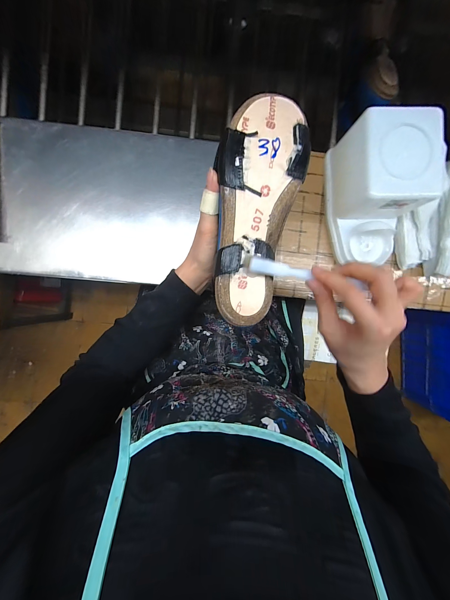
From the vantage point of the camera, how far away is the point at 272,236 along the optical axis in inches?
9.66

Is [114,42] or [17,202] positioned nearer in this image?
[17,202]

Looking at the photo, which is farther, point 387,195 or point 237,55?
point 237,55

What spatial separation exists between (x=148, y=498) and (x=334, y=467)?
0.146m

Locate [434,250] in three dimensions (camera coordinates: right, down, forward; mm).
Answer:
(327, -78, 367)

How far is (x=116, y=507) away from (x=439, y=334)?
1.310 meters

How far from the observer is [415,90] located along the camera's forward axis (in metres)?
0.602

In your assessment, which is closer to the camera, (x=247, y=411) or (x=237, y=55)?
(x=247, y=411)

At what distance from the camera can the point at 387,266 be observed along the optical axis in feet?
1.286

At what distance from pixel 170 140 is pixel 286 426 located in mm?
422

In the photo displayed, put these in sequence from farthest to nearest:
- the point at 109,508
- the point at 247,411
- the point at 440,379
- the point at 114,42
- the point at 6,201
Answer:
the point at 440,379, the point at 114,42, the point at 6,201, the point at 247,411, the point at 109,508

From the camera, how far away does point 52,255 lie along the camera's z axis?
1.215 ft

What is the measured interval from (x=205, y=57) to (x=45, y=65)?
0.272 meters

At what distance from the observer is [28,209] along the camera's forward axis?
1.209 ft

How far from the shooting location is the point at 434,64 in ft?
1.849

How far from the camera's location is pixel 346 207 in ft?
1.075

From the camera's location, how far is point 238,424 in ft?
0.635

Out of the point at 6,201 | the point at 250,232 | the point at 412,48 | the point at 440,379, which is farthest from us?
the point at 440,379

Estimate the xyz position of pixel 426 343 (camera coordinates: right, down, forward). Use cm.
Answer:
(92.2, 19.8, 108.0)

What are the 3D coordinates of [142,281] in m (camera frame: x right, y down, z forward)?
(-0.132, -0.030, 0.377)

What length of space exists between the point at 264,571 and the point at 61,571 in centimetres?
10.3

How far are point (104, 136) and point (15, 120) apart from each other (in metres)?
0.137

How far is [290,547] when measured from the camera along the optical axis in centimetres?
13.5
